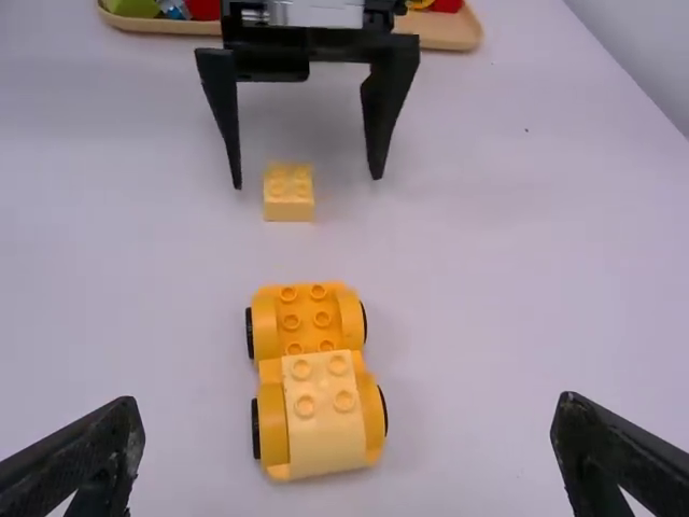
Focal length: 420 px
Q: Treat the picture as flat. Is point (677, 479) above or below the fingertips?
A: below
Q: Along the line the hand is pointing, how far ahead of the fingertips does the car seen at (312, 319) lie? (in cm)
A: 11
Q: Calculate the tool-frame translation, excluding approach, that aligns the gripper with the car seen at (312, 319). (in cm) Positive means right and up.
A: -2, -5
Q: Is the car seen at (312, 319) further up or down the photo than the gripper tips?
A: up
